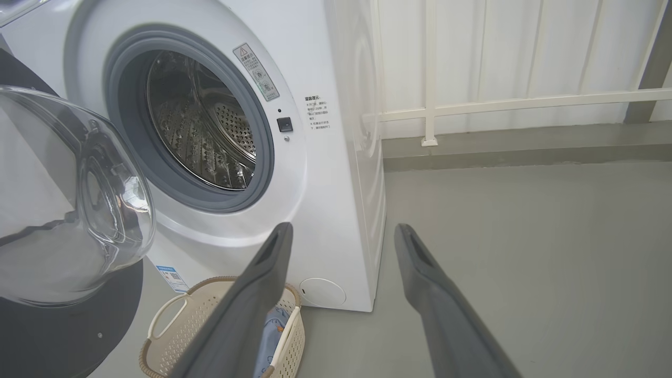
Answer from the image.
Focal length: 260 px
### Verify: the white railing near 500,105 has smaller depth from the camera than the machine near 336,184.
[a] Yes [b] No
[b] No

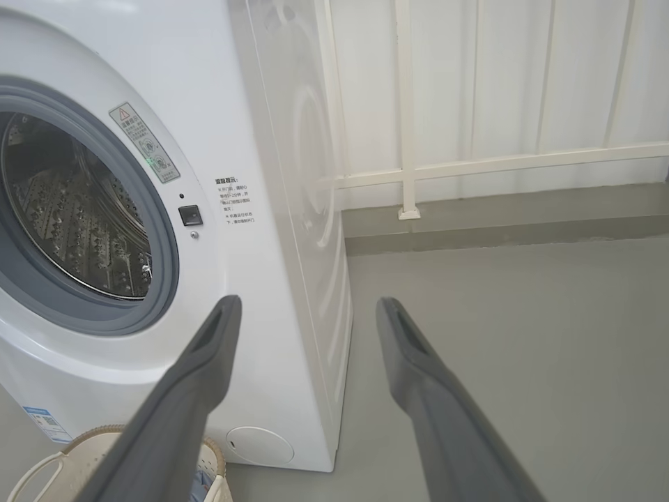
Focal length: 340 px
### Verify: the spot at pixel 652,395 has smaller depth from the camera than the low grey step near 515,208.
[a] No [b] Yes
[b] Yes

